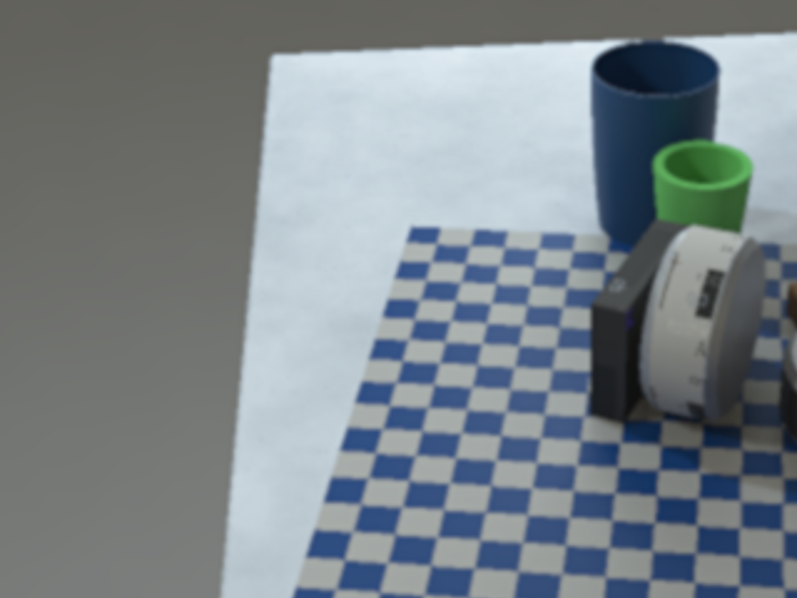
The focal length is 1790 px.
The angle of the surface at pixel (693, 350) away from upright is 17 deg.
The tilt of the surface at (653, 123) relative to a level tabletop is 89 deg.
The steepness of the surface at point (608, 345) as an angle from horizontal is 90 deg.
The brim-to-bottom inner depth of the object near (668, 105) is 8.9 cm.
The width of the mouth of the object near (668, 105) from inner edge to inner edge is 6.5 cm.
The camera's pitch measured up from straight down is 57 deg.
